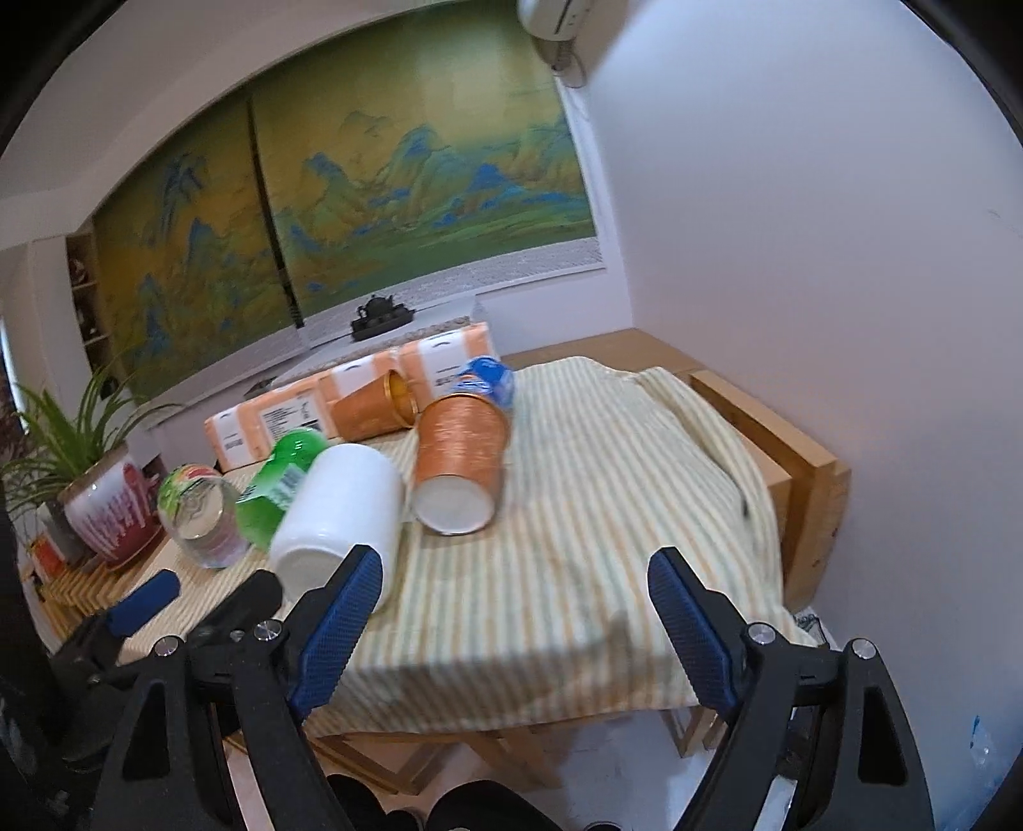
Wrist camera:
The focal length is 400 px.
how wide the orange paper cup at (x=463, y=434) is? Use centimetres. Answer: about 5.8 cm
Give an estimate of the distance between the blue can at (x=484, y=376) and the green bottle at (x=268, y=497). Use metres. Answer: about 0.220 m
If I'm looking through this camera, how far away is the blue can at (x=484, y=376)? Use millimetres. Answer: about 367 mm
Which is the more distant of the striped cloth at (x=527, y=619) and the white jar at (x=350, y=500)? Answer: the white jar
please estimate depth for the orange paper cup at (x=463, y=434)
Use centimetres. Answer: about 26.3 cm
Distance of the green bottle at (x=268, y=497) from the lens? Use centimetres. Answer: about 25.8 cm
